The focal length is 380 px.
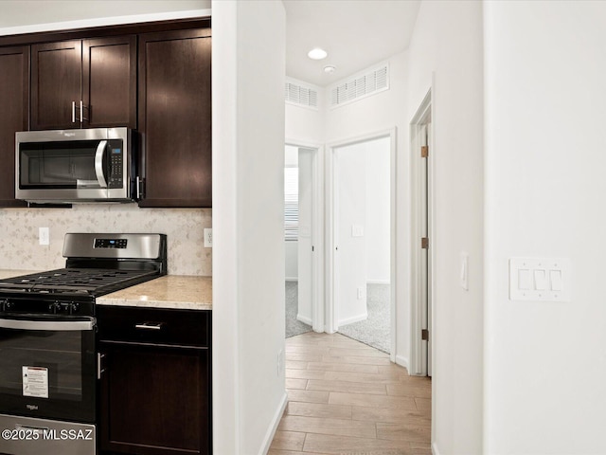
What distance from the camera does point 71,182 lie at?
2205 mm

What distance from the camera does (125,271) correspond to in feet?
7.75

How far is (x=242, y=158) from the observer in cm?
171

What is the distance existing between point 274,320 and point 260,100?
130cm

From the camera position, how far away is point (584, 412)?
1195mm

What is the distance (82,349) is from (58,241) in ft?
3.77

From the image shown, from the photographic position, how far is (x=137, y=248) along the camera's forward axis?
2410mm

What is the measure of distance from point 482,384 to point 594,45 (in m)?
1.13

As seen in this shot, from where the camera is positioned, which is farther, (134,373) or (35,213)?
(35,213)

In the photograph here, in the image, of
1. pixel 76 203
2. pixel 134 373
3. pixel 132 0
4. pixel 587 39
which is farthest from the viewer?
pixel 76 203

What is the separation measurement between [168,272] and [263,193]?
90 cm

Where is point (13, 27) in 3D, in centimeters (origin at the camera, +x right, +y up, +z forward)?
(-183, 127, 239)

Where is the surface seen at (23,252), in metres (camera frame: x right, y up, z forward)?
(-1.97, -0.18, 2.66)

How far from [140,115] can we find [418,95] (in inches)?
74.5

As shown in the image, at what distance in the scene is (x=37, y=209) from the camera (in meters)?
2.64

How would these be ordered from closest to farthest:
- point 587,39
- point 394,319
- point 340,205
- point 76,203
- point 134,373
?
point 587,39 < point 134,373 < point 76,203 < point 394,319 < point 340,205

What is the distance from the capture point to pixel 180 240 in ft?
8.05

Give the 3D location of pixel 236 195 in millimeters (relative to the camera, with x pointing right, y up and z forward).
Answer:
(-288, 137, 1628)

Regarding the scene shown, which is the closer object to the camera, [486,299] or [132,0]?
[486,299]

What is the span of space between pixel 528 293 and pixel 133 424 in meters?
1.78

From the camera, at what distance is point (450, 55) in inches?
68.7

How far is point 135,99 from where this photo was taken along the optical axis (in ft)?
7.11
